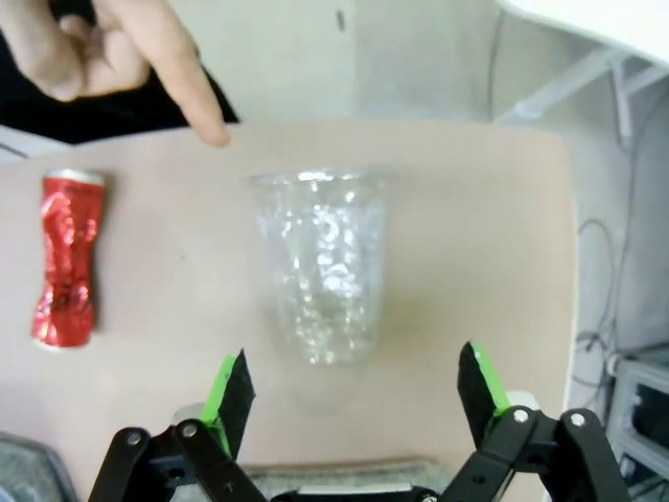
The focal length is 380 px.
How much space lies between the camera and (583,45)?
1.144 m

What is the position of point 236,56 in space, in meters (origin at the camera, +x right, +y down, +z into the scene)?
(-0.314, -0.672, 1.129)

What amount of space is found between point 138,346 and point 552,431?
0.908ft

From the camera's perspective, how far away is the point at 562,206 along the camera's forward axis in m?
0.272

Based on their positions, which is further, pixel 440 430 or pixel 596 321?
pixel 596 321

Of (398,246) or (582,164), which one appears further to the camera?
(582,164)

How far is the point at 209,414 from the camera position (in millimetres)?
100

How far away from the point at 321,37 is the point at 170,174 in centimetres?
110.4

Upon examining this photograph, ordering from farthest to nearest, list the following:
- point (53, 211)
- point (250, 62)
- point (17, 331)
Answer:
point (250, 62), point (17, 331), point (53, 211)

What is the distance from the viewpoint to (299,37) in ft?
3.715

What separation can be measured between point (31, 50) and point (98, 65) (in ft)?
0.120

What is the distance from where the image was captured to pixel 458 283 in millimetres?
270

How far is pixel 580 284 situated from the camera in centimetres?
118.4

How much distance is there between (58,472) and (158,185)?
0.296 metres

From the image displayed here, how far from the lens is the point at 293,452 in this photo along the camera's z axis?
26.9cm

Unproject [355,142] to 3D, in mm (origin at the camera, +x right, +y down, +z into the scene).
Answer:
(18, -84, 268)

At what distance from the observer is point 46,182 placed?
0.208 meters

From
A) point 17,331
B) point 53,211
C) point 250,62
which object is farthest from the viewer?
point 250,62

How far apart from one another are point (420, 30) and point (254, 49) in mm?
570

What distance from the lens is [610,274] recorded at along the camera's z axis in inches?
46.63

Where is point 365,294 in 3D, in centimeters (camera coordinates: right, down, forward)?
(2.2, 2.3, 25.3)

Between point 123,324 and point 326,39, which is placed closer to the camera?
point 123,324

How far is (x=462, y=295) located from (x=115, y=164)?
0.285 meters
